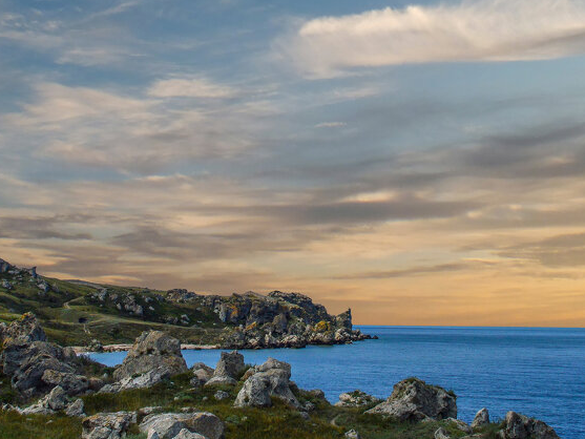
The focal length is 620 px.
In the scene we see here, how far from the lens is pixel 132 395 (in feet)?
180

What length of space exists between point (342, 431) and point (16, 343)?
118 ft

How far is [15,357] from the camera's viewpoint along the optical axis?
62.4m

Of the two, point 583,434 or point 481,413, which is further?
point 583,434

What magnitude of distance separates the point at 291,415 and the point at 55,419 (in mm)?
17807

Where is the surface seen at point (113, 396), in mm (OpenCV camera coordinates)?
(-15478, 15193, 53500)

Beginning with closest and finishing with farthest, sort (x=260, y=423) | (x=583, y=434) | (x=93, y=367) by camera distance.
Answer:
1. (x=260, y=423)
2. (x=93, y=367)
3. (x=583, y=434)

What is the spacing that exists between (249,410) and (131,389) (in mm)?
12701

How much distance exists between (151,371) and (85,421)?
21.4m

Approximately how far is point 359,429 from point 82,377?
27551 mm

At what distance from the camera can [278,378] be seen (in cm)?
5699

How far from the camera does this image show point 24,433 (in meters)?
37.6

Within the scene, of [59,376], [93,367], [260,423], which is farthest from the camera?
[93,367]

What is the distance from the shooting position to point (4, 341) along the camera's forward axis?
6499 centimetres

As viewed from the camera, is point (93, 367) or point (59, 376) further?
point (93, 367)

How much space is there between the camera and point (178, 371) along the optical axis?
67039 mm

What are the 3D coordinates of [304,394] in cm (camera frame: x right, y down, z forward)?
(90, 1704, 6204)

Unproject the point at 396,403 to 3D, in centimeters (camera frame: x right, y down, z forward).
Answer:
(860, 1558, 5446)

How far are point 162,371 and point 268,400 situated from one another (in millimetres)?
14744

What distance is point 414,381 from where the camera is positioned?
188 ft

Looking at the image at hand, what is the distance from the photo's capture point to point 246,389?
178 feet

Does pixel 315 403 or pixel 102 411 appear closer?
pixel 102 411

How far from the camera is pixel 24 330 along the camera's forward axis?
6831 centimetres
